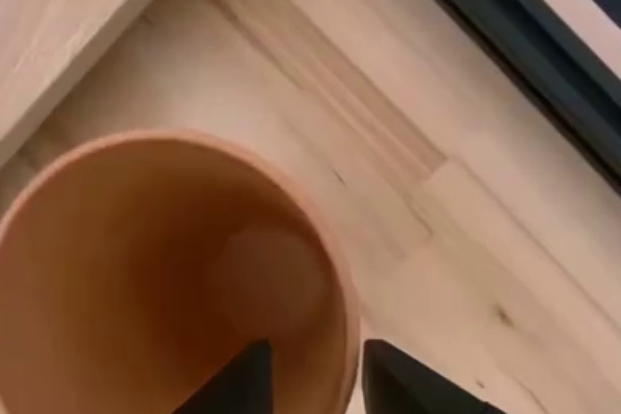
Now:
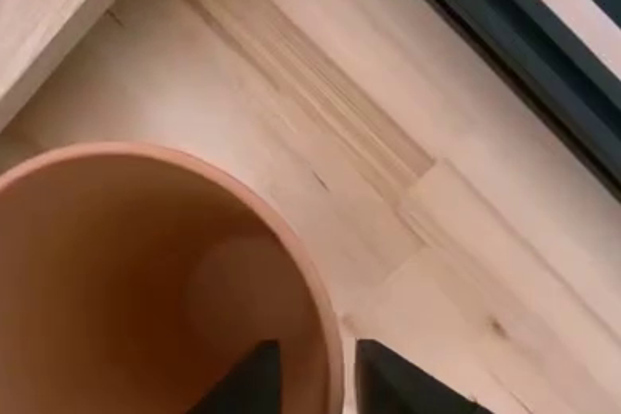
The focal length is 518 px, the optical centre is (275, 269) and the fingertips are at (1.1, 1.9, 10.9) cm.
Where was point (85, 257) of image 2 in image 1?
[126, 236]
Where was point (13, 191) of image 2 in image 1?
[53, 181]
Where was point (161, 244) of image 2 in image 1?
[191, 227]
